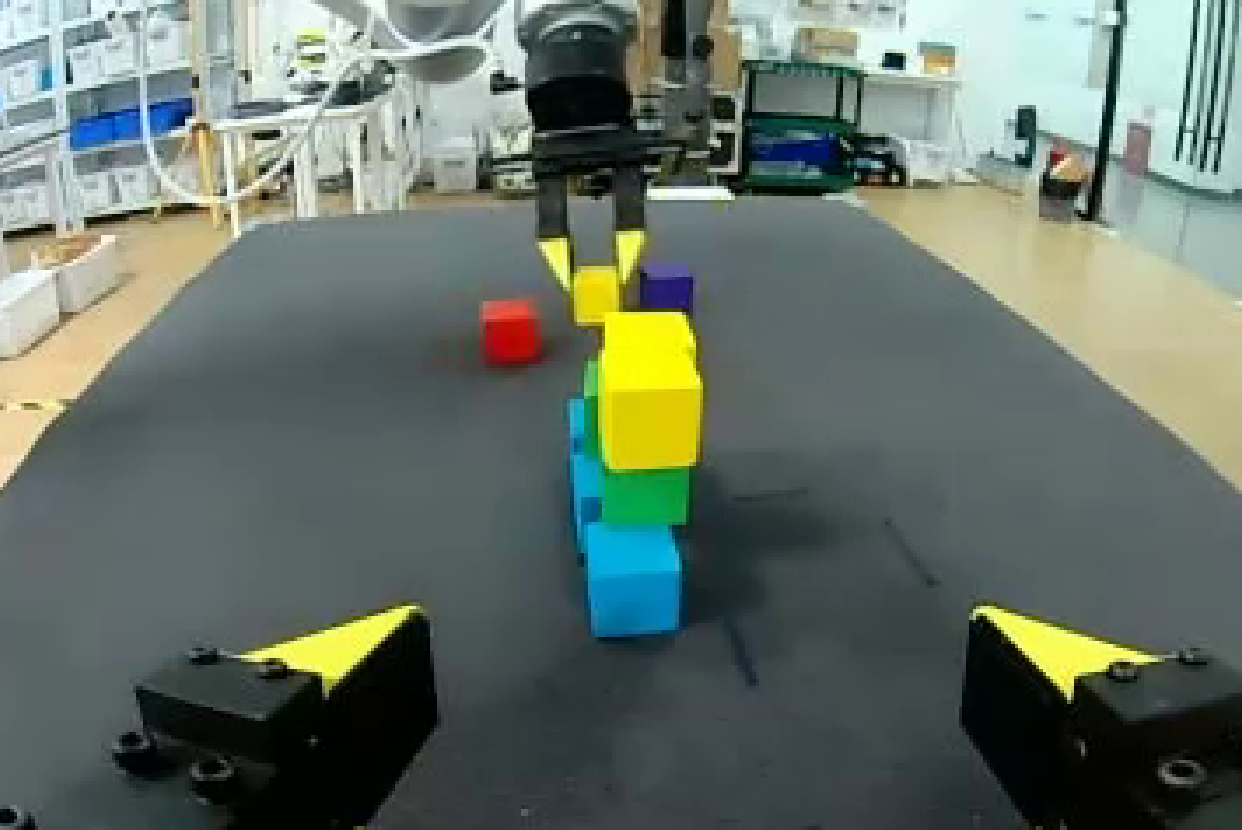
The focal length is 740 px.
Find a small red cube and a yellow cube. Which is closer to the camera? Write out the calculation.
Small red cube: at (512, 316), depth ≈ 42.2 cm
Yellow cube: at (652, 386), depth ≈ 22.6 cm
Depths: 22.6 < 42.2
Answer: yellow cube
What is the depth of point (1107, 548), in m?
0.29
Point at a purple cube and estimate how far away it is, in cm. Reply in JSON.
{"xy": [669, 288], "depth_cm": 49.7}
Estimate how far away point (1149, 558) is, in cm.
28.7
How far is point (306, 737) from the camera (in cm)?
6.3
